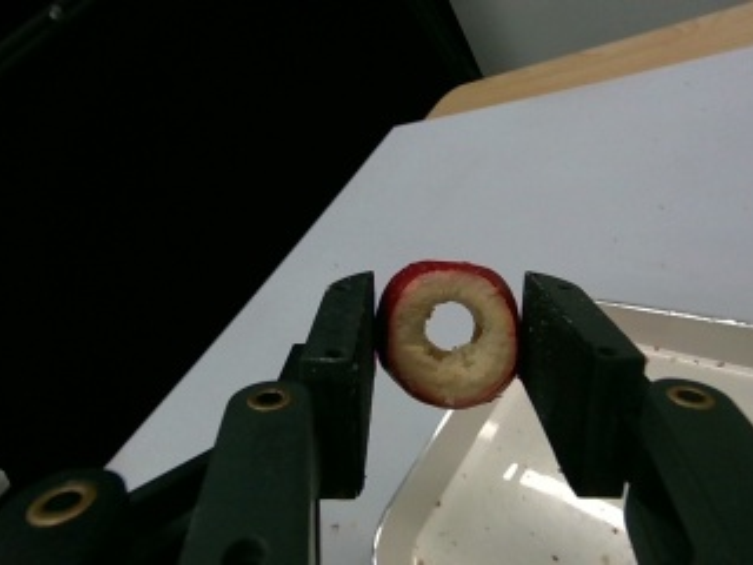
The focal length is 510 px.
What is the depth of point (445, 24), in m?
1.389
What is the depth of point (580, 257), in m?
0.277
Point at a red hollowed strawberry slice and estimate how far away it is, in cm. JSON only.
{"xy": [457, 377], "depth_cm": 8.4}
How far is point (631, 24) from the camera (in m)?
1.317
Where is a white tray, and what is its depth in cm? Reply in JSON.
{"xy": [485, 509], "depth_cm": 21.0}
